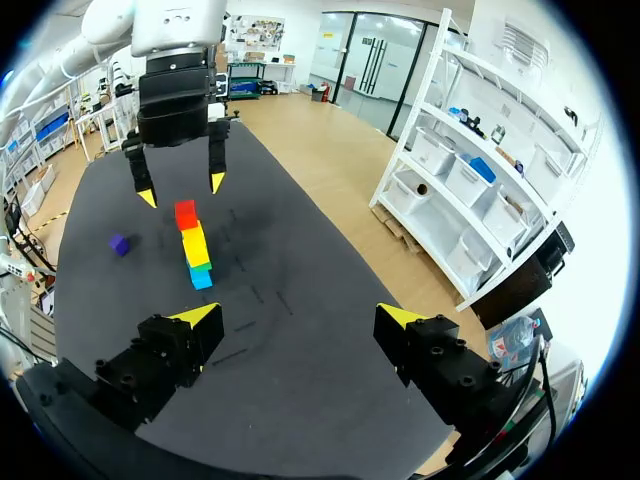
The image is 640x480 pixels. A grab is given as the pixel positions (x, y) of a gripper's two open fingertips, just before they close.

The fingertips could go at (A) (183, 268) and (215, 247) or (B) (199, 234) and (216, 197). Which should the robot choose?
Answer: A

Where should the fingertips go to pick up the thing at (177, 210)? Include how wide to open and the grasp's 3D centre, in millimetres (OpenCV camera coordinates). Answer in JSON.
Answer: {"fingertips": [[182, 255], [199, 212]], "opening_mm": 83, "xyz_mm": [-169, -1, 276]}

